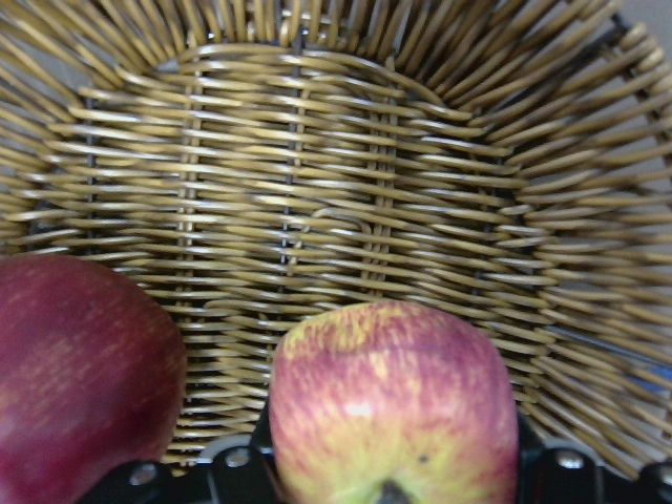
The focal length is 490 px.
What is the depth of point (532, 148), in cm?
19.4
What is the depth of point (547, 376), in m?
0.207
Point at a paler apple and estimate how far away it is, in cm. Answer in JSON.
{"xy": [393, 408], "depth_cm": 11.4}
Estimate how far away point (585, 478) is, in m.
0.104
